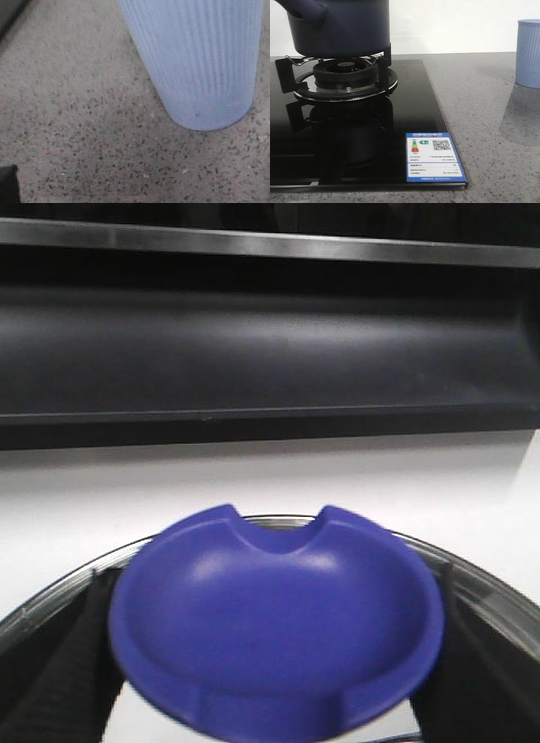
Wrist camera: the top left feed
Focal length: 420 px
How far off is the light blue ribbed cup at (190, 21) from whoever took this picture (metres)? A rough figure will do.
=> Roughly 0.18 m from the viewpoint.
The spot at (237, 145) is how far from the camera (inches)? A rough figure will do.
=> Maybe 9 in.
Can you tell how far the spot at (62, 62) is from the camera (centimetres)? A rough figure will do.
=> 34 cm or so.
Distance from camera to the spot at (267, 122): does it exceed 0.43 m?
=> nope
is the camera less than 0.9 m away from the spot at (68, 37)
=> yep
